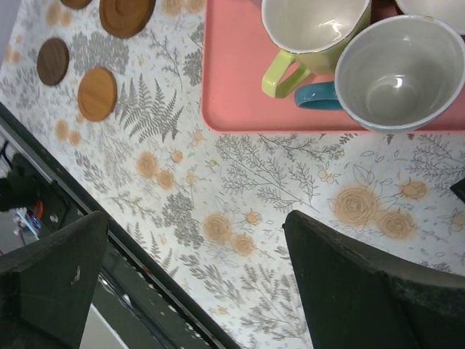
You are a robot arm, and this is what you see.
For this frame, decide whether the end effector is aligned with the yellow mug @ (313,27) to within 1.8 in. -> No.
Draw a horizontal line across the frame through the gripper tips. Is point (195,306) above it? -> No.
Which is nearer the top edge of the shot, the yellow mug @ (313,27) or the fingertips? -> The yellow mug @ (313,27).
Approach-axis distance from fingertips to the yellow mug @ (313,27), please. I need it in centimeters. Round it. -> 18 cm.
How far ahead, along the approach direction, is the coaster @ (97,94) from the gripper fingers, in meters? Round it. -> 0.36 m.
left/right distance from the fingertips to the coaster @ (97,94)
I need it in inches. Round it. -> Left by 7 in.
